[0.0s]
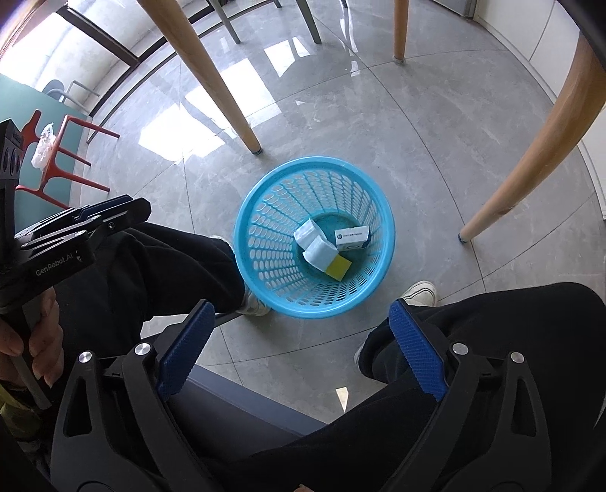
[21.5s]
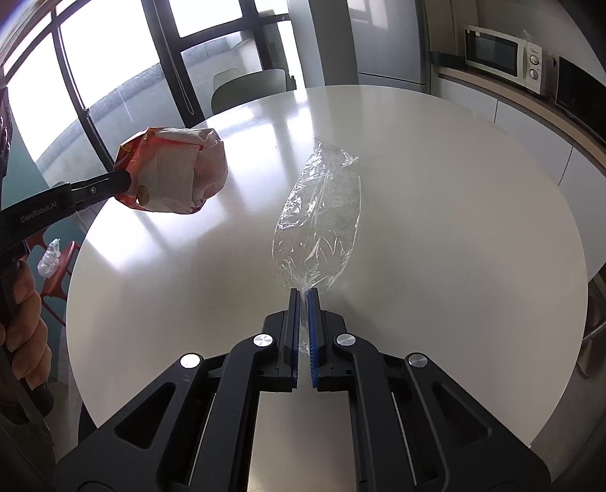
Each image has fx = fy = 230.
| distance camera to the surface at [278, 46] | 140.4 centimetres. |
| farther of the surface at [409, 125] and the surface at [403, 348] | The surface at [409, 125]. |
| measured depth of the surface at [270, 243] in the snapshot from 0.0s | 50.8 centimetres. |
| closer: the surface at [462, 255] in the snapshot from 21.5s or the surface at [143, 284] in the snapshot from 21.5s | The surface at [462, 255] in the snapshot from 21.5s. |
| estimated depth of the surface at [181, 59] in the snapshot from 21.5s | 115.7 centimetres. |
